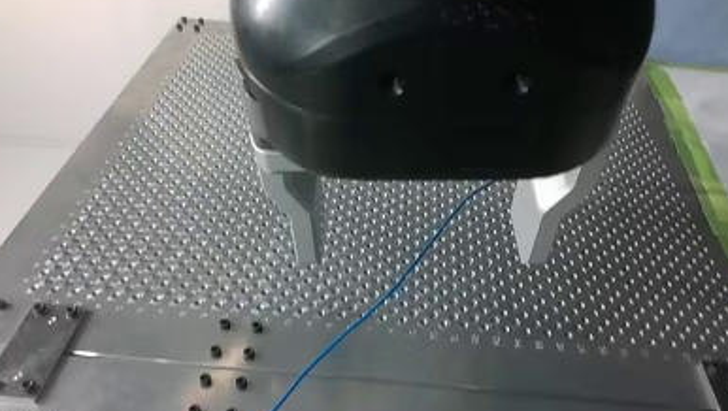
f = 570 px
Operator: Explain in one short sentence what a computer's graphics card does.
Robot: A graphics card renders the images that a computer shows on its display.
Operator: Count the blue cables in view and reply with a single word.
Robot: One
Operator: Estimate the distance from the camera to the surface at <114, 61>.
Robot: 164.1 centimeters.
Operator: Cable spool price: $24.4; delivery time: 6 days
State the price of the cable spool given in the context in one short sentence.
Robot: The cable spool costs $24.4.
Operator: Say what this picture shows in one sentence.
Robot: A black gripper with two silver fingers hovers over a perforated metal surface with a thin blue cable lying across it.
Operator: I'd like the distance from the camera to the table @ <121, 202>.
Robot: 66.5 centimeters.
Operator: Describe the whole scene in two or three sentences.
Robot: A dark gripper body fills the top of the view, with two metallic fingers pointing down towards a grey metal plate covered in rows of small holes. A thin blue cable runs across the plate, and dark bolts are fixed near its edges. A strip of green tape is visible on the right.
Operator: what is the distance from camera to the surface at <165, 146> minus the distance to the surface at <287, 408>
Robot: 28.0 centimeters.
